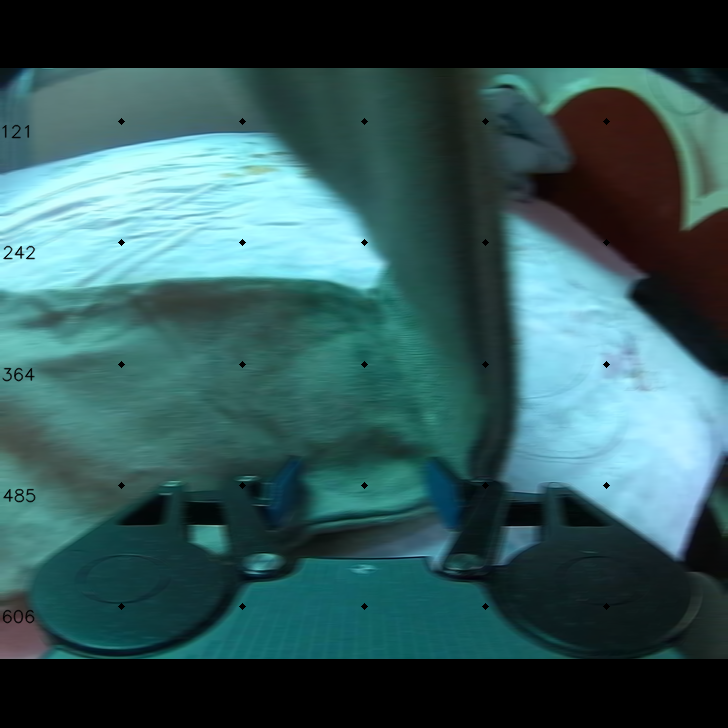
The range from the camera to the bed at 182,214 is 31.5 cm.
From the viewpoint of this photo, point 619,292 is 53.5 cm away.
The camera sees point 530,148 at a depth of 70.3 cm.
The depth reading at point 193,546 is 6.0 cm.
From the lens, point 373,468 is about 14.7 cm away.
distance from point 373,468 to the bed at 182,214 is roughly 35.4 cm
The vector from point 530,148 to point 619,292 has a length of 50.5 cm.
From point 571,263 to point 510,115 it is 48.6 cm.
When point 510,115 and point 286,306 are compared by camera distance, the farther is point 510,115.
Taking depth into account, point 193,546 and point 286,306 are 15.7 cm apart.
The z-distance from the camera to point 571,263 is 53.9 cm.
